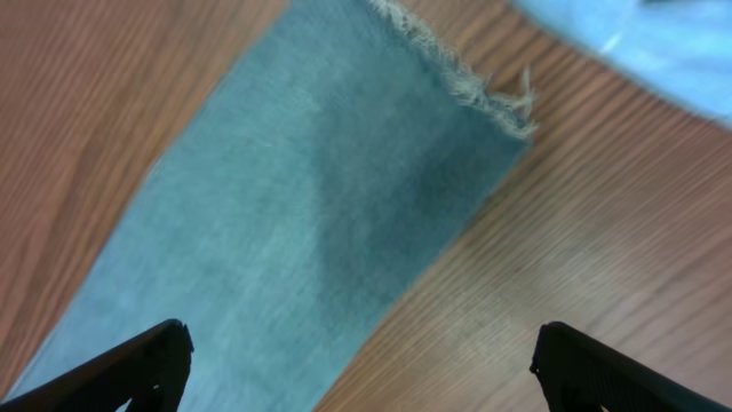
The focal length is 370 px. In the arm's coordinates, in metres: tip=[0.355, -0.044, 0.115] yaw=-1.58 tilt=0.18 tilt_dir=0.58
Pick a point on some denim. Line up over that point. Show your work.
Denim: pixel (332, 167)
Where the gripper would land: (385, 207)
Gap right in the image ≈ -0.031 m
Gap up in the image ≈ 0.022 m
Image right, in the arm's axes = (cos(yaw), sin(yaw)) = (cos(-1.58), sin(-1.58)) = (-0.009, -1.000)
Image up, in the arm's axes = (-sin(yaw), cos(yaw)) = (1.000, -0.009)
Move = gap right × image right + gap up × image up = -0.031 × (-0.009, -1.000) + 0.022 × (1.000, -0.009) = (0.022, 0.031) m
Goal = tip + move = (0.355, -0.044) + (0.022, 0.031) = (0.377, -0.013) m
Distance to move = √(0.022² + 0.031²) = 0.038 m
Already lined up (within 0.02 m)? 0.038 ≥ 0.02, so no
